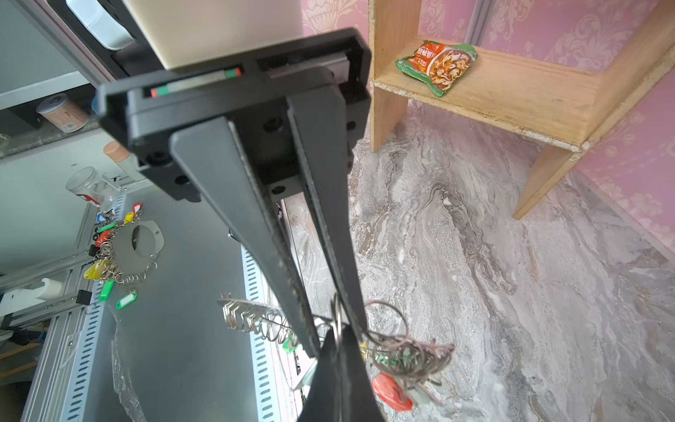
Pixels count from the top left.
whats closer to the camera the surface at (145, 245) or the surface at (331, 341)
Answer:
surface at (331, 341)
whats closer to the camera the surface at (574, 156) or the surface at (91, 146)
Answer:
surface at (574, 156)
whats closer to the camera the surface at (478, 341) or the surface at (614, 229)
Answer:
surface at (478, 341)
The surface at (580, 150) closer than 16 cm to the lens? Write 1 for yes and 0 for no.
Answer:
0
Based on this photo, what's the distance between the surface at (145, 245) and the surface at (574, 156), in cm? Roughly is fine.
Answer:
94
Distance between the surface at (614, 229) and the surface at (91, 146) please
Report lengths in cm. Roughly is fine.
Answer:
136
